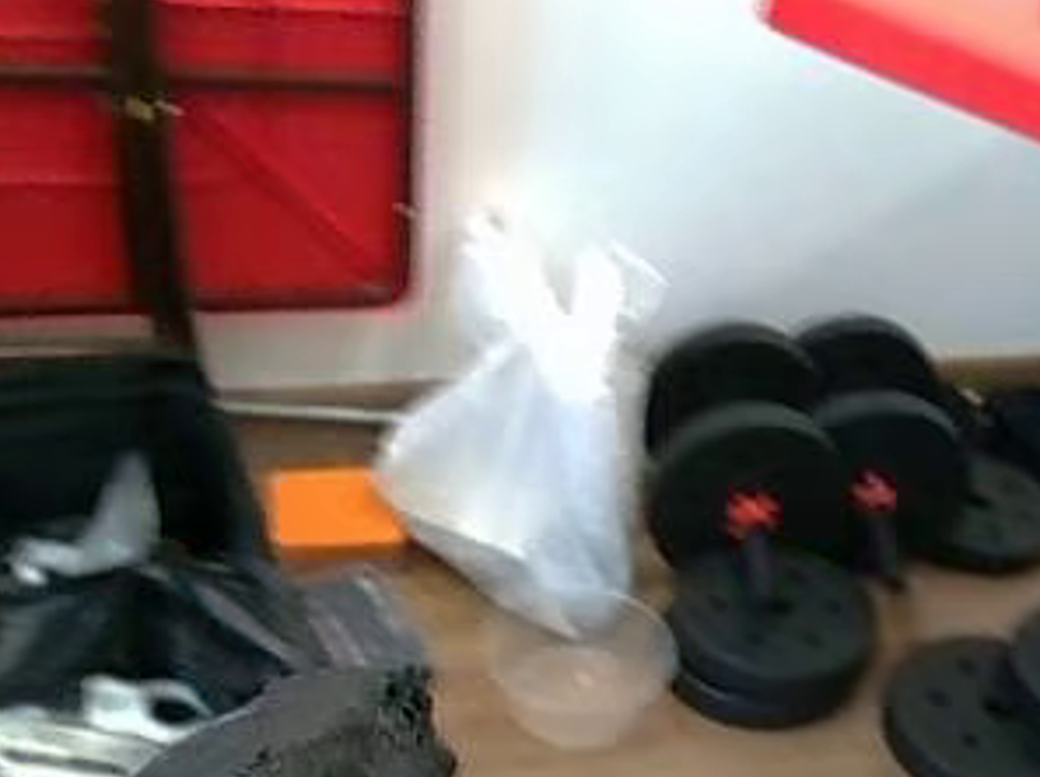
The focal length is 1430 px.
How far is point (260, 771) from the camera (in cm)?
8.0
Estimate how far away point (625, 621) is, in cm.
132.8
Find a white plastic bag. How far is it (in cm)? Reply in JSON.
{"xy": [505, 470], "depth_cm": 134.3}
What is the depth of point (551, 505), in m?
1.328
